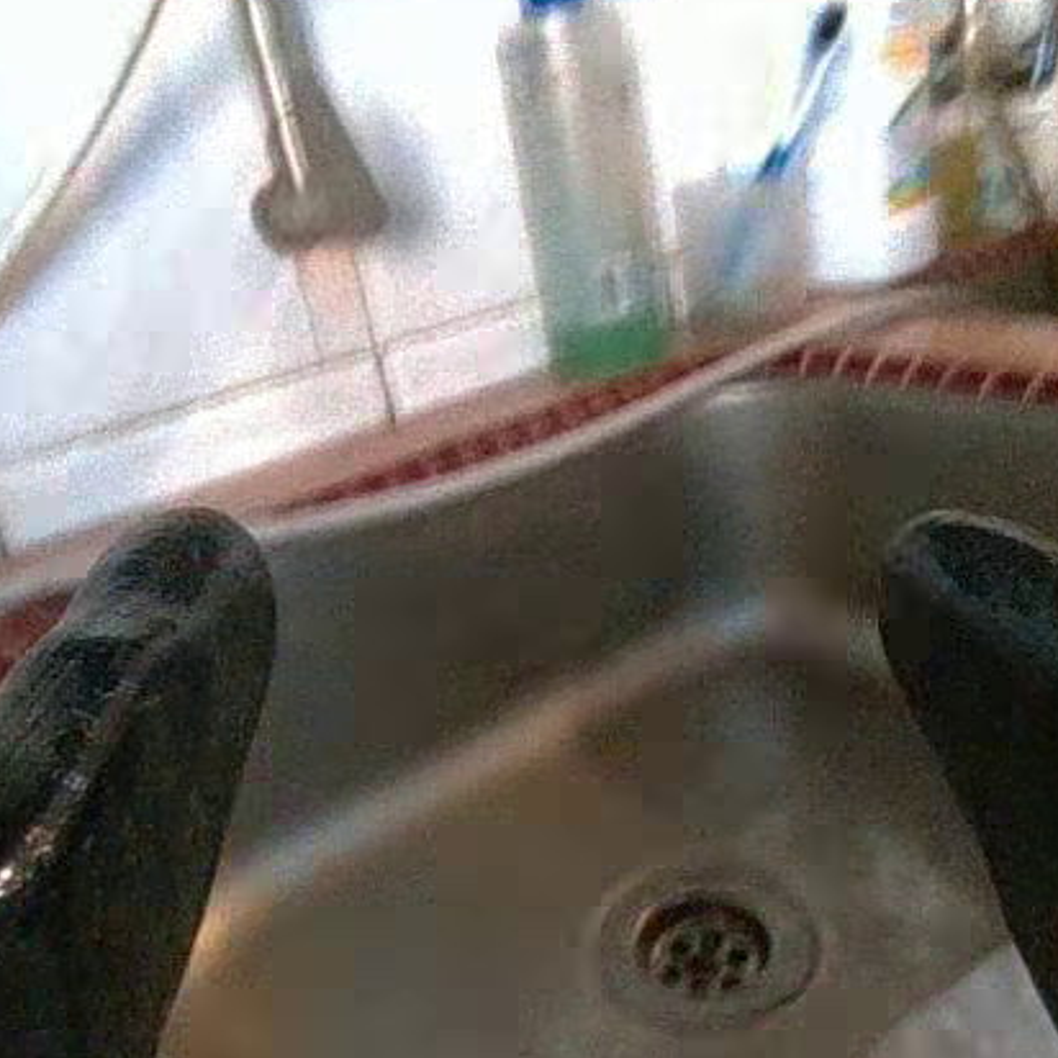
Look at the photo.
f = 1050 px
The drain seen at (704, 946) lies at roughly 38.7 centimetres from the camera.
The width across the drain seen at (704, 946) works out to 7.9 centimetres.
